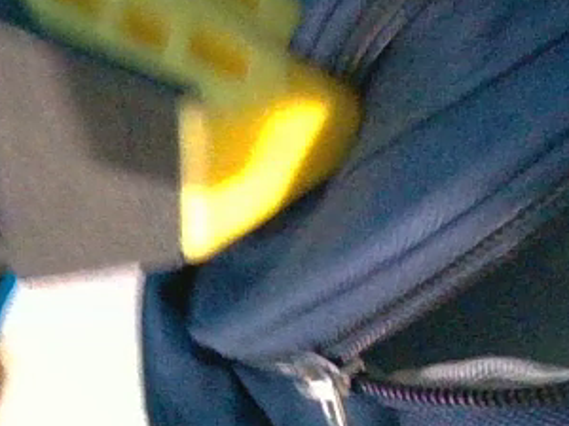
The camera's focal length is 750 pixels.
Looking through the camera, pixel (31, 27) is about 0.106 meters away.
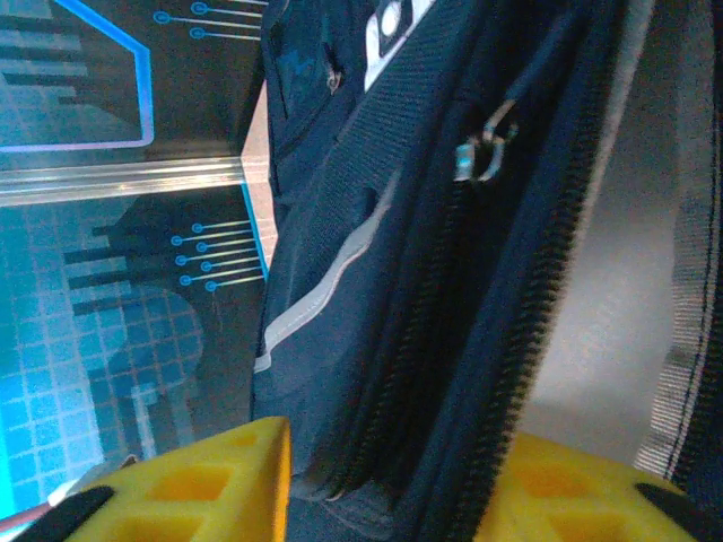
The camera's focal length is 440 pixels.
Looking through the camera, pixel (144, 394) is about 0.701 meters away.
